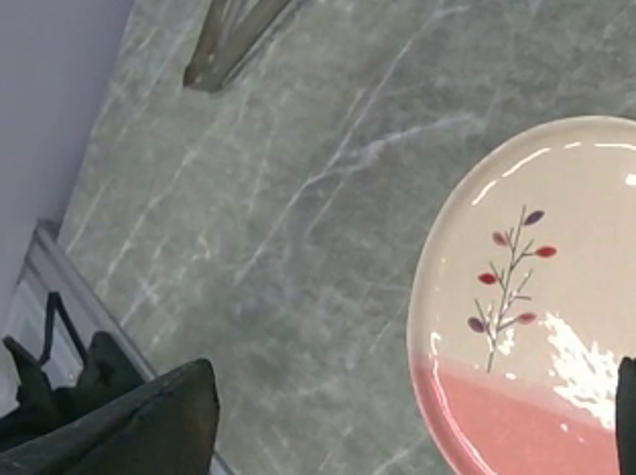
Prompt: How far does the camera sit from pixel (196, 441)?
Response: Looks like 14 cm.

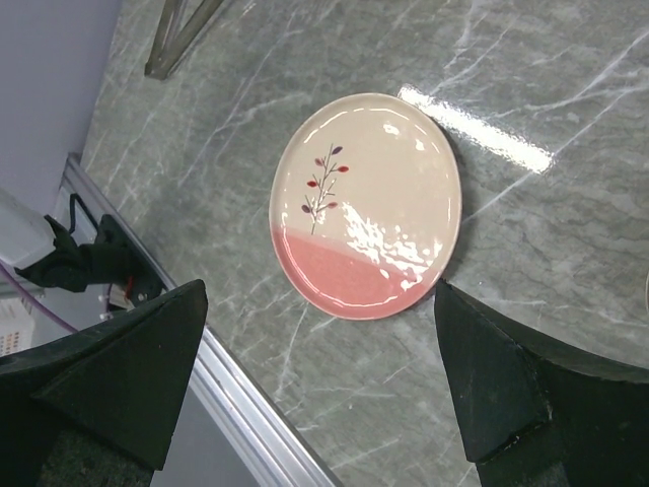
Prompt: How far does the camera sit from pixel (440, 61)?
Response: Looks like 34 cm.

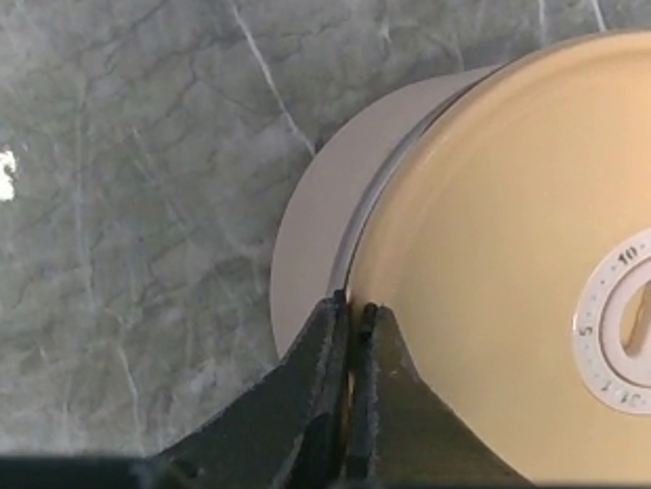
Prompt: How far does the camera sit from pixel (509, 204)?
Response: Looks like 15 cm.

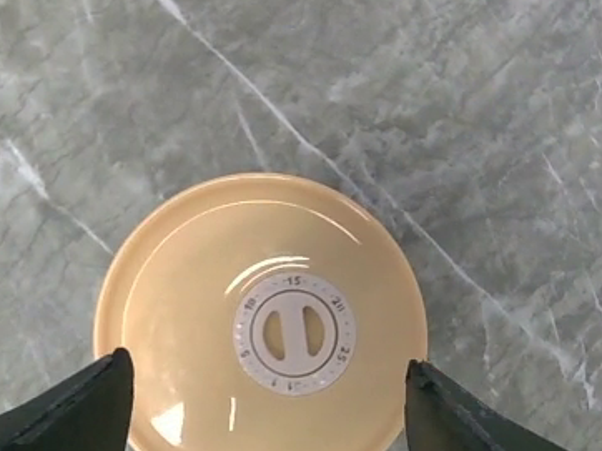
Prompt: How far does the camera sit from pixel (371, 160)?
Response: Looks like 31 cm.

